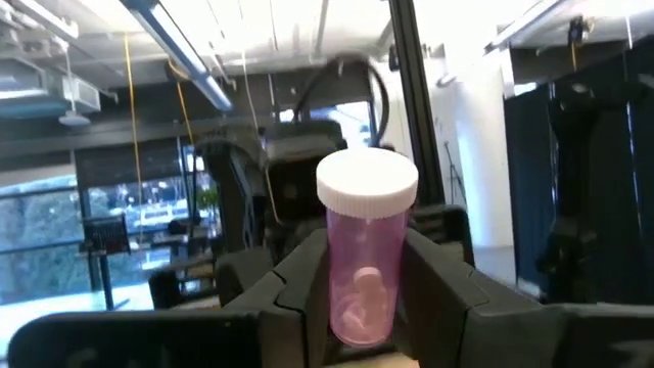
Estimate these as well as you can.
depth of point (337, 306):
10.1 centimeters
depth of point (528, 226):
295.1 centimeters
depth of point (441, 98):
410.5 centimeters
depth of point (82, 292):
385.2 centimeters
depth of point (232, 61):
407.3 centimeters
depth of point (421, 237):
9.6 centimeters
